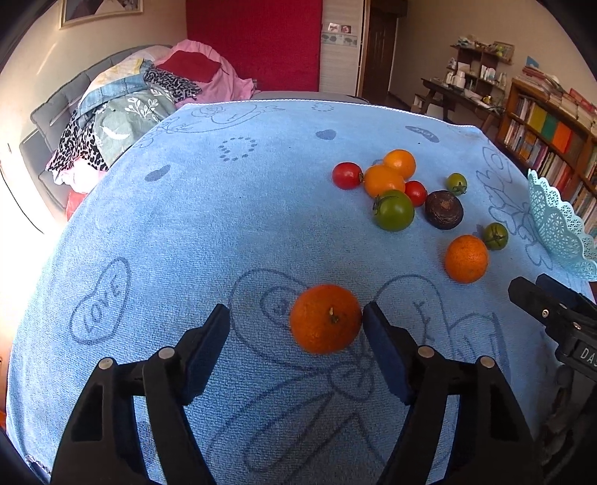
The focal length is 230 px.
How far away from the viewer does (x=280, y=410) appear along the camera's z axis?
9.9 centimetres

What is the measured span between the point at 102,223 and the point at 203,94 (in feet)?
3.99

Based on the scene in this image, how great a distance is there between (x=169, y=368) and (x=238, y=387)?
57 millimetres

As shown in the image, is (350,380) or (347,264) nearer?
(350,380)

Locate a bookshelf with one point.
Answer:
[552,138]

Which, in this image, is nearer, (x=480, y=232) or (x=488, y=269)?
(x=488, y=269)

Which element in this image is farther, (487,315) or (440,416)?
(487,315)

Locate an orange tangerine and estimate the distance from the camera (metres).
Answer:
(325, 318), 0.107 metres

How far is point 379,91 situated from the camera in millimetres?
4094

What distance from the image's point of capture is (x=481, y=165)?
0.962ft

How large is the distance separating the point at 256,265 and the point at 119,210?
0.563ft

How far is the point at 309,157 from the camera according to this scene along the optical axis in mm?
258

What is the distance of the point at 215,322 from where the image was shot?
0.306 feet

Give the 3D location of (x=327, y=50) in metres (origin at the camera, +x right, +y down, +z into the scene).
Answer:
(0.416, -2.627, 2.222)

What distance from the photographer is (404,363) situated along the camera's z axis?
6.6 centimetres

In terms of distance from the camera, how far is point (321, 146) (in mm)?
279

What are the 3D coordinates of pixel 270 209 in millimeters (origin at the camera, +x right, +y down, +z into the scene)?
(-22, -32, 196)

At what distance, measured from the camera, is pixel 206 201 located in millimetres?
199

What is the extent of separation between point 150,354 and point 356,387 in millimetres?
125
